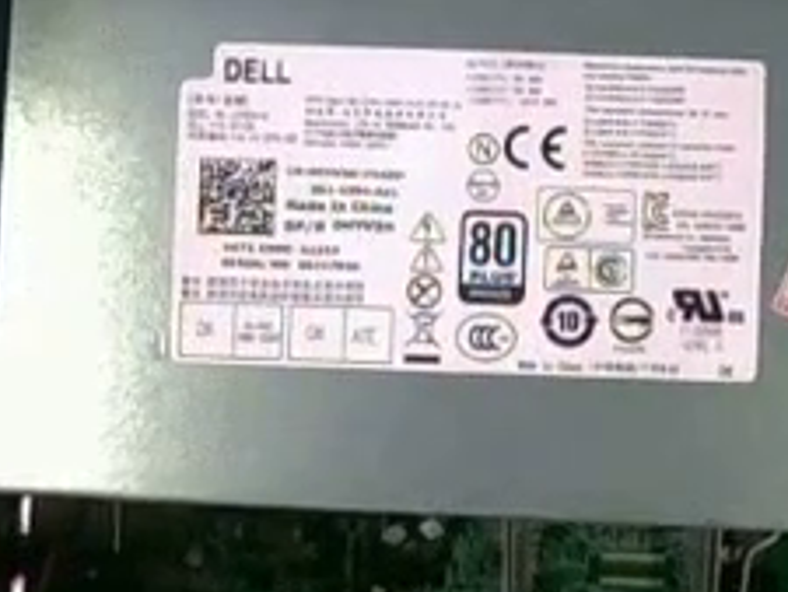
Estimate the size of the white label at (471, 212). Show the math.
Real size ≈ 7.7 cm
Edge pixels: (175, 203), (759, 222)
Apparent size = √((759 - 175)² + (222 - 203)²) = 584 px
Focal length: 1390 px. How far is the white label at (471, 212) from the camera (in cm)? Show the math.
Depth = focal length × real size / apparent size = 1390 × 7.7 / 584 = 18.3 cm
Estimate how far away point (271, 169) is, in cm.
18.3
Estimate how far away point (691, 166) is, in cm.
18.4
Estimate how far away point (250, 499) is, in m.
0.183
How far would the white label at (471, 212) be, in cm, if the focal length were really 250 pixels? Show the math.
Depth = focal length × real size / apparent size = 250 × 7.7 / 584 = 3.3 cm
